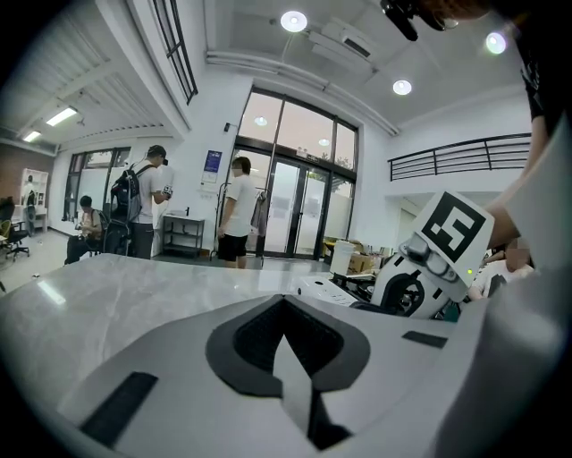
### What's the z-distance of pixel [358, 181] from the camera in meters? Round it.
3.5 m

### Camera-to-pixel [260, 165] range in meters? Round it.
2.9 m

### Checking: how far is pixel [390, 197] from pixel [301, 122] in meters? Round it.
3.6 m

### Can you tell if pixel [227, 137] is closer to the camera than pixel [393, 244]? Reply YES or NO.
YES

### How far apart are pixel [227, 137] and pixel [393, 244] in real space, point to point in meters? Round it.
5.9 m

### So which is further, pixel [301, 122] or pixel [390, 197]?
pixel [390, 197]

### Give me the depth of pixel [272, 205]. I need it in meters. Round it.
3.1 m

